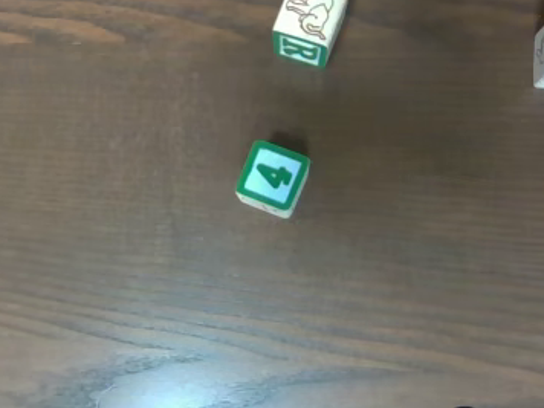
Input: The green-marked cube at (275, 168) width (centimeters)?
Output: 3 cm
Input: From where this photo was taken, how far away is the green-marked cube at (275, 168) (centimeters)?
Output: 25 cm
